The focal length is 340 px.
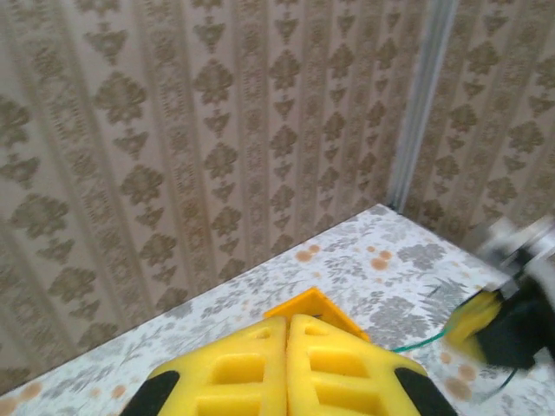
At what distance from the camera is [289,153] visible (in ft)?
2.295

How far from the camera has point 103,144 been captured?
46.8cm

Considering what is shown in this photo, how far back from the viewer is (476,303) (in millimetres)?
316

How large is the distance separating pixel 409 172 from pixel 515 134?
0.938ft

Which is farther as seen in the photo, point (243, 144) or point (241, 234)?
point (241, 234)

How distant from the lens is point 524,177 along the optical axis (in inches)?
29.37

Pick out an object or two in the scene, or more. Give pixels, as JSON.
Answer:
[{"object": "thin green cable", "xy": [425, 341]}]

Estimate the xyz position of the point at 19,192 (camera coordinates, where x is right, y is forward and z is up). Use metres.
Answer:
(-0.338, 0.432, 0.020)

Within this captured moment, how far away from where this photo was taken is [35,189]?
44.2 centimetres

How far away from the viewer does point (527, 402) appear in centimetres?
54.9

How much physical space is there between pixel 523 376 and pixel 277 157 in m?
0.596

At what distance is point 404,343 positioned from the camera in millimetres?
635

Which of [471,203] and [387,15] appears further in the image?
[471,203]

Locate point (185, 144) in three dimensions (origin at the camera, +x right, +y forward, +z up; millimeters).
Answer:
(-154, 546, 104)

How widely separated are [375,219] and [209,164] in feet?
1.792

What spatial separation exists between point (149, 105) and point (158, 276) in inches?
12.51

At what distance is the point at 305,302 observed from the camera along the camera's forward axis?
2.090ft

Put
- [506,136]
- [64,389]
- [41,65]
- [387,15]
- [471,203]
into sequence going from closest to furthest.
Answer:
[41,65], [64,389], [387,15], [506,136], [471,203]
